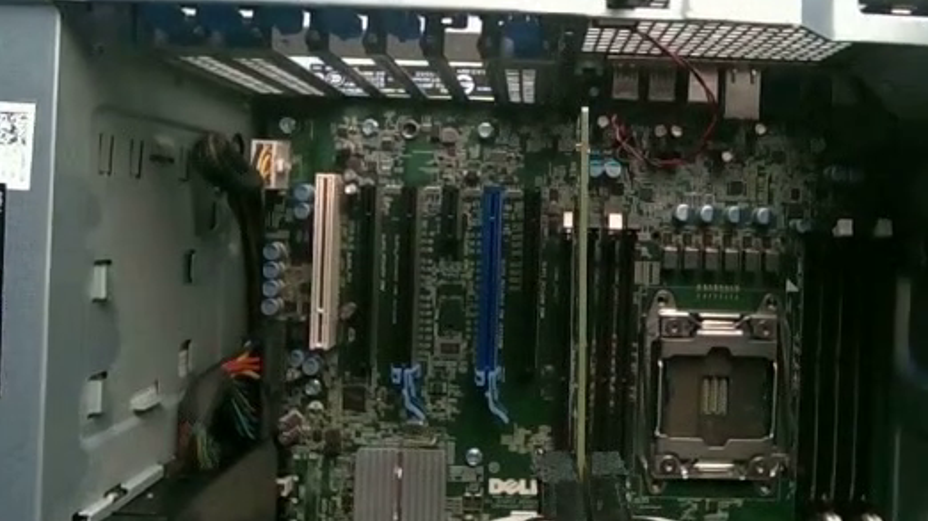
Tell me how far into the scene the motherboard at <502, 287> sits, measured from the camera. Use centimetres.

About 35.7 centimetres.

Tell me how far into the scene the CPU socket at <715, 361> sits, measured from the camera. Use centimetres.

About 35.6 centimetres.

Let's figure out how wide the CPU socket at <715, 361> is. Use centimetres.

I'd put it at 6.6 centimetres.

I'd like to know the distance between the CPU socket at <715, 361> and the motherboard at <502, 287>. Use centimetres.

About 11.5 centimetres apart.

